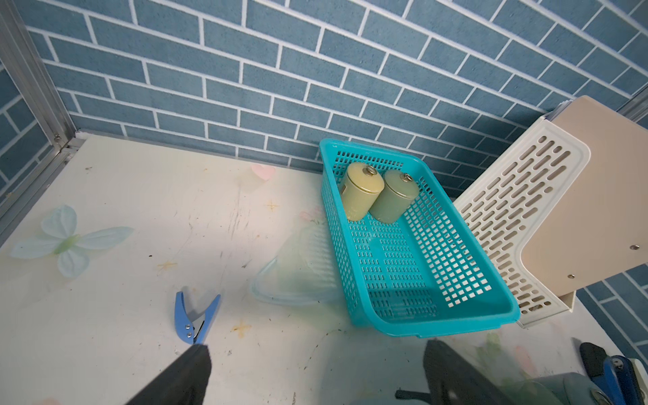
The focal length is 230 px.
Prompt: How far is point (158, 111) from me, looking through this camera? Tell me briefly.
Response: 44.5 centimeters, roughly.

Prompt: What's the depth of point (416, 294) in this frame? Tell me briefly.
Response: 42.1 centimeters, roughly.

Prompt: What is the depth value of point (502, 369)? Answer in a sentence.
Response: It's roughly 38.8 centimeters from the lens.

